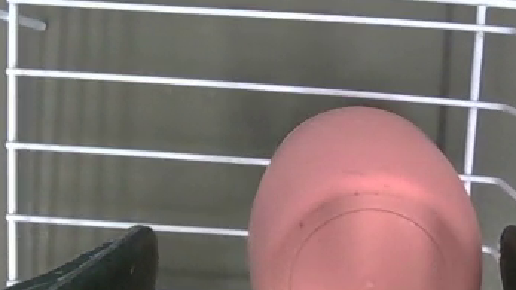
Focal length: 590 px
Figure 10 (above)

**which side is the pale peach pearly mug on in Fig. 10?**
right

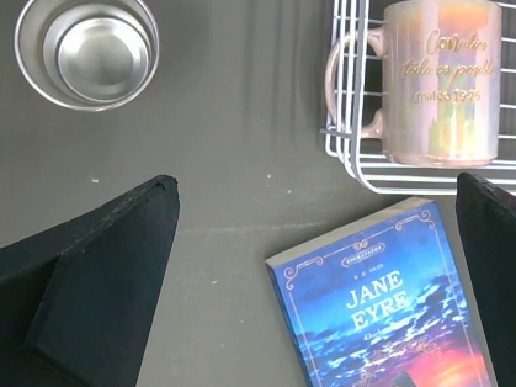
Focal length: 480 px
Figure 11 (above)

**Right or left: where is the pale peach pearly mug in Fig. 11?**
right

